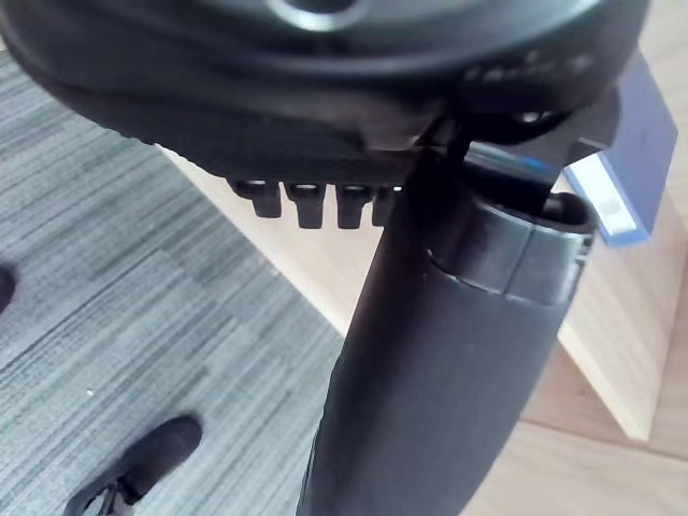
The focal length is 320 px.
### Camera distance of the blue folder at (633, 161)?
325 millimetres.

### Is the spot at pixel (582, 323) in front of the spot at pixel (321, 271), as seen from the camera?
Yes.

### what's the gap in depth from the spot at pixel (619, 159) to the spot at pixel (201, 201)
279 millimetres.

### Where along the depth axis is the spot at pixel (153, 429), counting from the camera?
507 millimetres.

